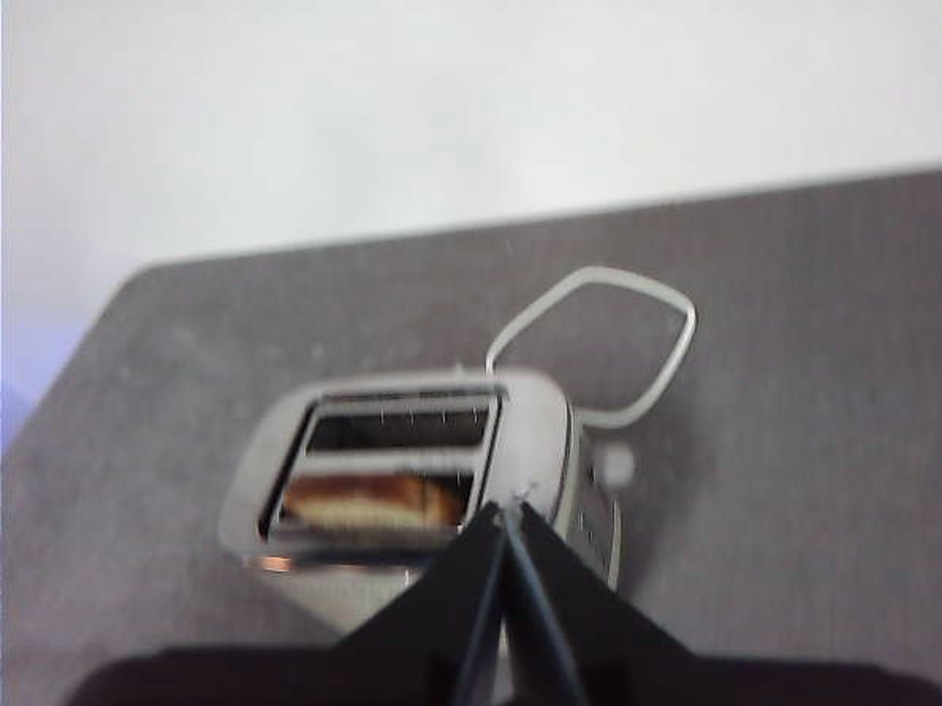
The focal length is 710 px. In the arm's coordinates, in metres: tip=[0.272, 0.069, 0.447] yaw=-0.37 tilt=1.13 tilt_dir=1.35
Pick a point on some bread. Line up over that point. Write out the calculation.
Bread: at (333, 502)
Where the gripper would land: below the image
Offset right in the image: about -0.207 m
Offset up in the image: about 0.187 m
Image right, in the arm's axes = (cos(yaw), sin(yaw)) = (cos(-0.37), sin(-0.37)) = (0.932, -0.362)
Image up, in the arm's axes = (-sin(yaw), cos(yaw)) = (0.362, 0.932)
Move = offset right * image right + offset up * image up = -0.207 * (0.932, -0.362) + 0.187 * (0.362, 0.932) = (-0.125, 0.249) m
Target = tip + move = (0.272, 0.069) + (-0.125, 0.249) = (0.147, 0.318) m
Distance to move = sqrt((-0.125)^2 + 0.249^2) = 0.279 m
Lined up already (within 0.02 m)? 0.279 >= 0.02, so no
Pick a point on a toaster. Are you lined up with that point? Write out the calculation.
Toaster: at (364, 474)
Where the gripper would land: below the image
Offset right in the image: about -0.184 m
Offset up in the image: about 0.203 m
Image right, in the arm's axes = (cos(yaw), sin(yaw)) = (cos(-0.37), sin(-0.37)) = (0.932, -0.362)
Image up, in the arm's axes = (-sin(yaw), cos(yaw)) = (0.362, 0.932)
Move = offset right * image right + offset up * image up = -0.184 * (0.932, -0.362) + 0.203 * (0.362, 0.932) = (-0.098, 0.256) m
Target = tip + move = (0.272, 0.069) + (-0.098, 0.256) = (0.174, 0.325) m
Distance to move = sqrt((-0.098)^2 + 0.256^2) = 0.274 m
Lined up (within 0.02 m)? 0.274 >= 0.02, so no
